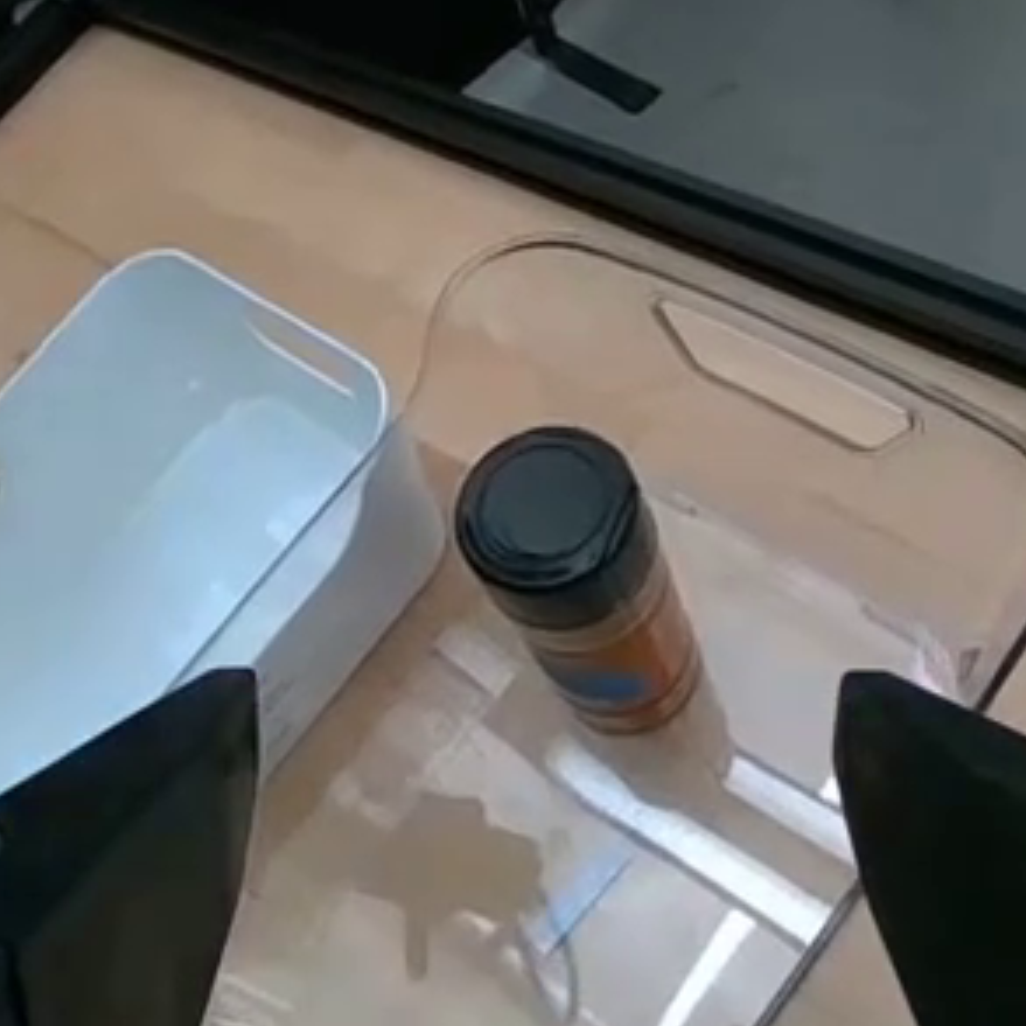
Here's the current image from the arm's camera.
> For a 8 centimeters opening, is the brown dark-lidded jar narrow enough?
yep
> Distance of the brown dark-lidded jar from the lens? Reply in plain English.
26.0 centimeters from the camera.
